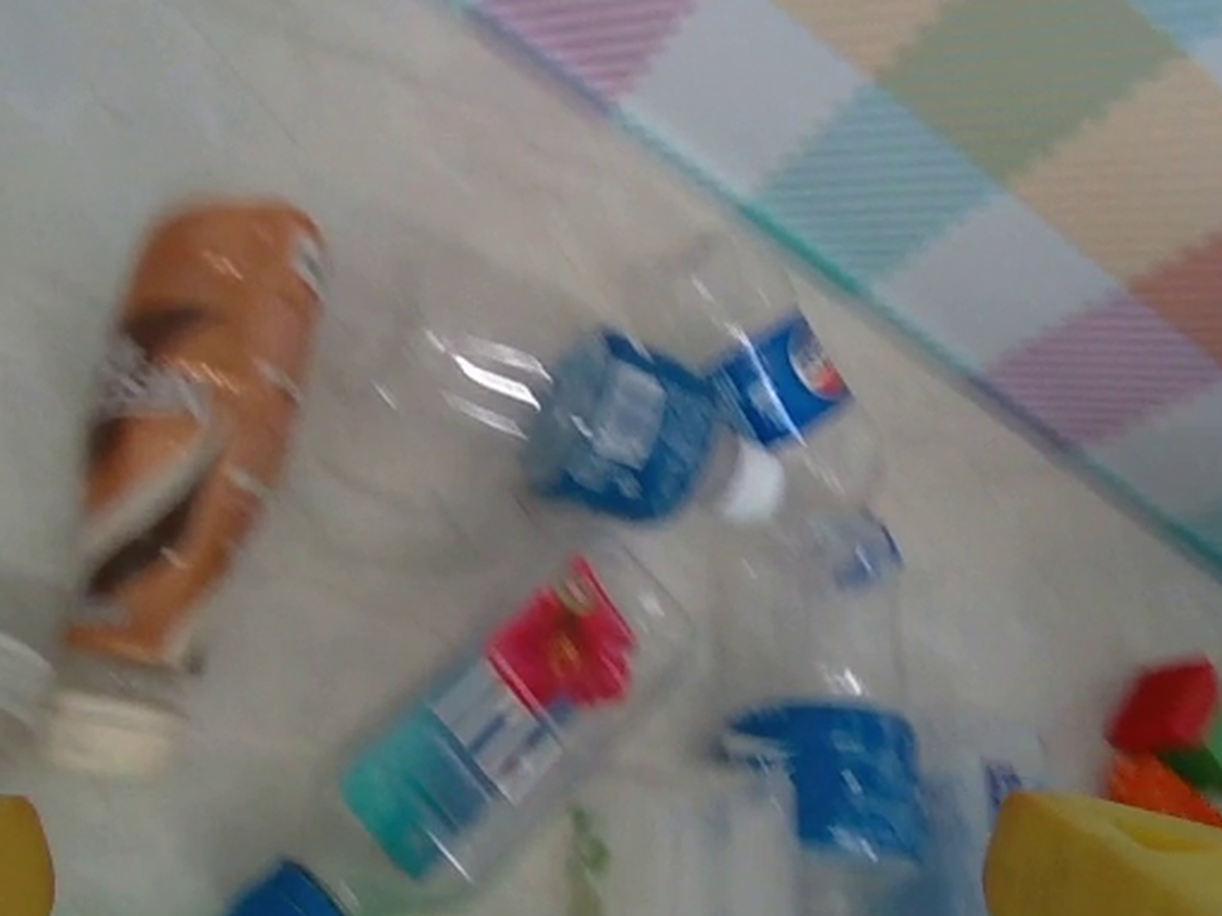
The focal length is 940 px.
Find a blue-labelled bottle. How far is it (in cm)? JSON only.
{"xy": [455, 776], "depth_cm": 24.7}
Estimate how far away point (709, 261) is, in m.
0.372
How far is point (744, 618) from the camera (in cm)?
34.8
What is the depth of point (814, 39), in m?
0.432
